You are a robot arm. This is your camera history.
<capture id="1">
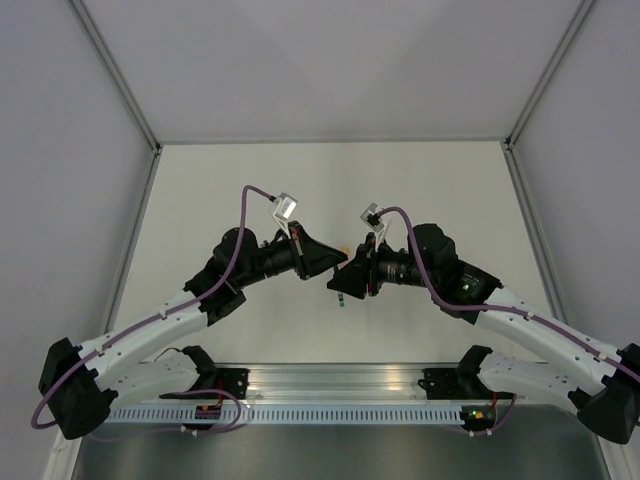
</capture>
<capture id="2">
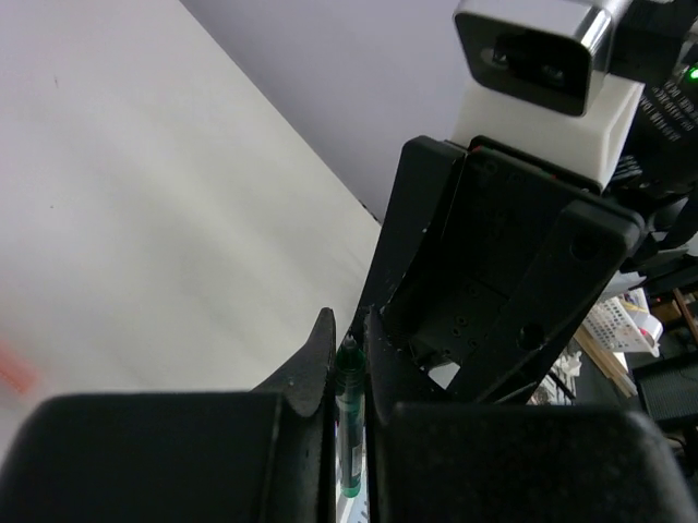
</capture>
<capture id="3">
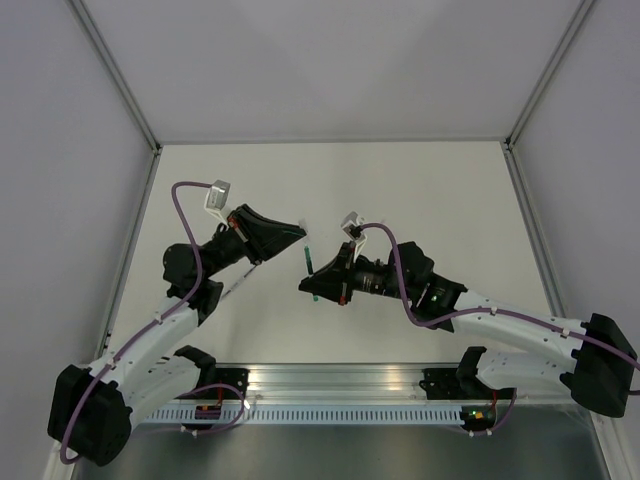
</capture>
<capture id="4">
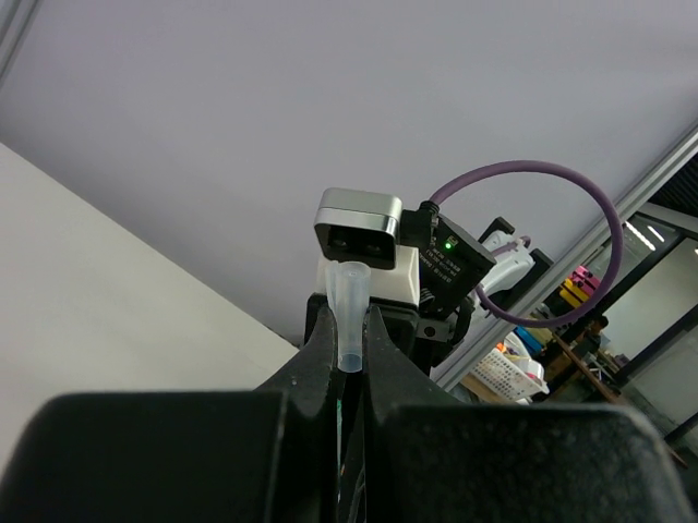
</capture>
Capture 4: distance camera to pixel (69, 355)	48.6 centimeters
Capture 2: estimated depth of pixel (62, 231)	36.7 centimeters
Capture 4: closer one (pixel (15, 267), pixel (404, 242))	pixel (404, 242)
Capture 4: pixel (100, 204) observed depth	80.3 centimeters
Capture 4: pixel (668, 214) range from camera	484.6 centimeters
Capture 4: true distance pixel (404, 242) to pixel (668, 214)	585.5 centimeters
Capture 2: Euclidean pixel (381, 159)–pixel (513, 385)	61.6 centimeters
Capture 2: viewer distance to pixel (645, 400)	393.9 centimeters
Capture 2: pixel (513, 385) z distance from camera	16.4 centimeters
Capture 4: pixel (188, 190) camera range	79.4 centimeters
